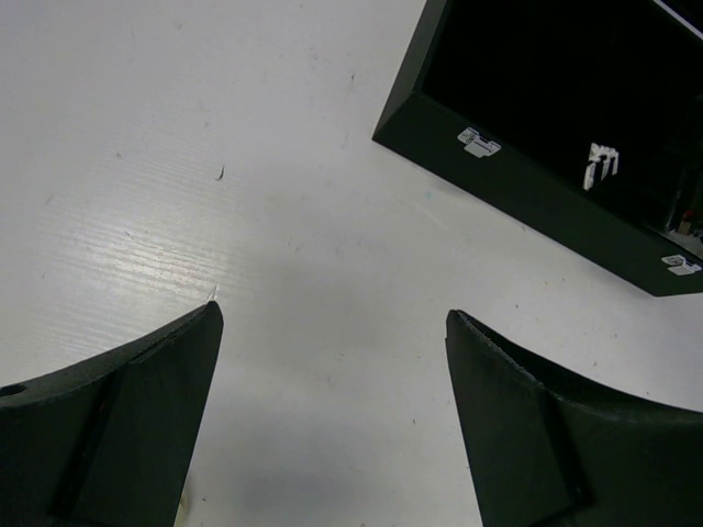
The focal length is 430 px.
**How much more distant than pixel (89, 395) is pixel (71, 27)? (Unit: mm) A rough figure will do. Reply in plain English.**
I'd say 226 mm.

